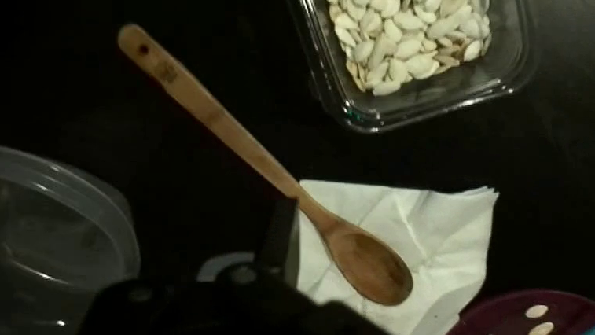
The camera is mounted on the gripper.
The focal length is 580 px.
the creased paper napkin at pixel 457,226 depth (from camera) - 449 millimeters
depth to the wooden spoon at pixel 229,128 - 436 millimeters
point 366,119-the dark stamp at pixel 169,73 closer to camera - point 366,119
distance camera to point 299,89 - 430 millimeters
direct distance the wooden spoon at pixel 229,128–the dark stamp at pixel 169,73 - 59 millimeters
